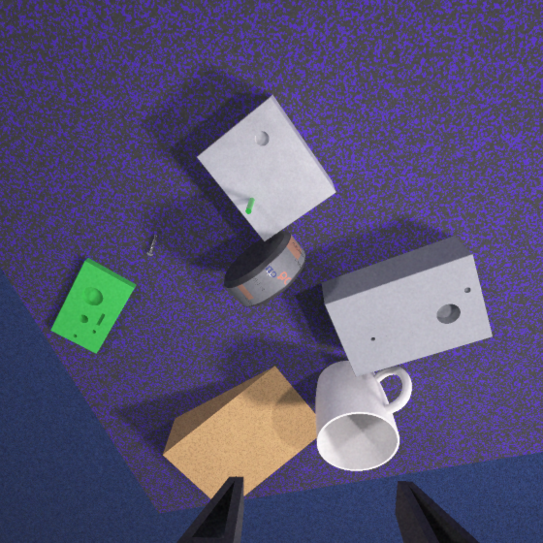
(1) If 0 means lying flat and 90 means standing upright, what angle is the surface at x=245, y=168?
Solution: approx. 0 deg
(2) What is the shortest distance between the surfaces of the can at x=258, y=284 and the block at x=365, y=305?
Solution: approx. 5.0 centimeters
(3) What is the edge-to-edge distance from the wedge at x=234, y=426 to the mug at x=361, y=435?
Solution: approx. 2.3 centimeters
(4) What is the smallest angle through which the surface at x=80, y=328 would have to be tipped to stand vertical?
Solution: approx. 89 deg
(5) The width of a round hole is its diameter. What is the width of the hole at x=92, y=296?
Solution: approx. 2.5 centimeters
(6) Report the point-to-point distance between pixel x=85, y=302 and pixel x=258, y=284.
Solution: approx. 23.6 centimeters
